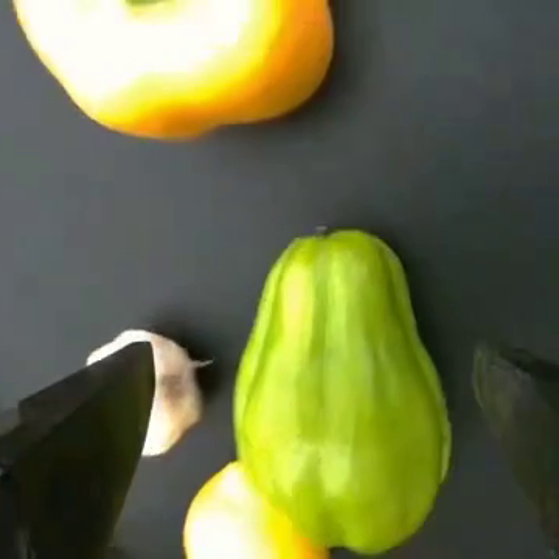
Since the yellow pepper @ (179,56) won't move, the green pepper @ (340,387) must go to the left in the image to meet it.
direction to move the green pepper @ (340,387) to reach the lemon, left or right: left
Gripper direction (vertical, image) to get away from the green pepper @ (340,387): up.
